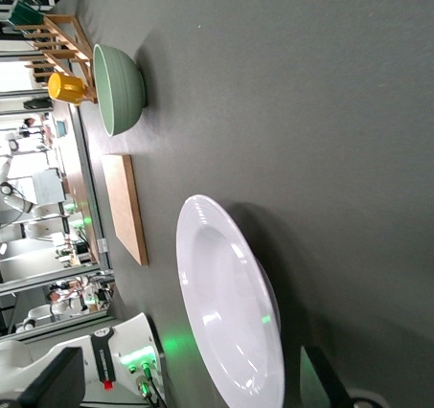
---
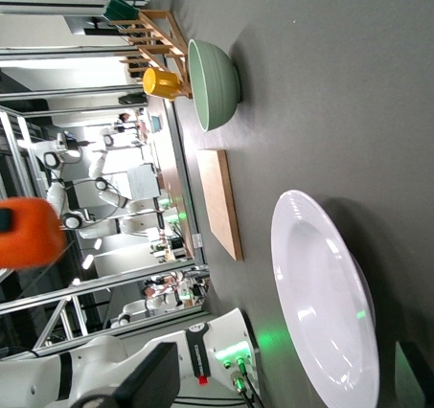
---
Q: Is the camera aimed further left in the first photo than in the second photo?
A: no
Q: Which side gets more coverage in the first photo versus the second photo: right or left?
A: right
